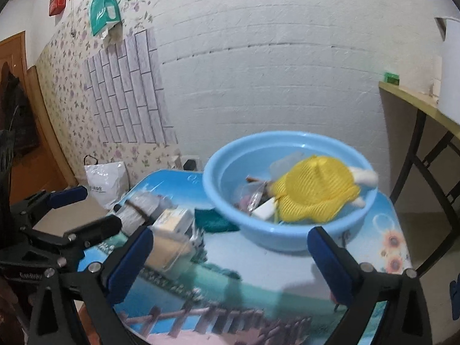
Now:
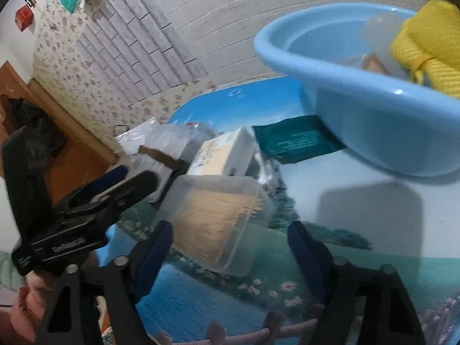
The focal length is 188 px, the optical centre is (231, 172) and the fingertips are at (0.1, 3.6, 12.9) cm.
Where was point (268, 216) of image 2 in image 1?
[192, 256]
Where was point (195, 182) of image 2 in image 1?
[157, 231]
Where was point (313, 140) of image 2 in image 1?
[225, 223]
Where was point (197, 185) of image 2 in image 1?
[158, 233]
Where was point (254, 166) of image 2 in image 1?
[190, 230]
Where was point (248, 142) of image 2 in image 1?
[190, 218]
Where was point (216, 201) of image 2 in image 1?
[168, 242]
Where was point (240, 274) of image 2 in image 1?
[173, 280]
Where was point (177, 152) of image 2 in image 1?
[149, 212]
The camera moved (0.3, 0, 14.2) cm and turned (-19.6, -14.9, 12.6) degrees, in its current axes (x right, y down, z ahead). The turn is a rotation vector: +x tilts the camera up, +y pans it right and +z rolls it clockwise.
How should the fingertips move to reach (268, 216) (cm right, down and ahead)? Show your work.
In image 1: (192, 256)
Lens distortion: too large to triangulate
Depth by eye ≈ 13.1 cm
Right of the camera ≈ 2.7 cm
Down from the camera ≈ 3.2 cm
From the fingertips = (right, down, depth) - fingertips = (2.7, 3.2, 13.1) - (0.1, 3.6, 12.9) = (2.6, -0.4, 0.2) cm
Is that point where the fingertips would close? maybe
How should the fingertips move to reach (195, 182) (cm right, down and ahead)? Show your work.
In image 1: (157, 231)
Lens distortion: too large to triangulate
Depth by eye ≈ 15.0 cm
Right of the camera = (x - centre x) * depth / focal length = (195 - 231) * 15.0 / 188 = -2.9 cm
Down from the camera = (y - centre y) * depth / focal length = (182 - 172) * 15.0 / 188 = 0.8 cm
From the fingertips = (right, down, depth) - fingertips = (-2.9, 0.8, 15.0) - (0.1, 3.6, 12.9) = (-3.0, -2.8, 2.1) cm
Is that point where the fingertips would close? no
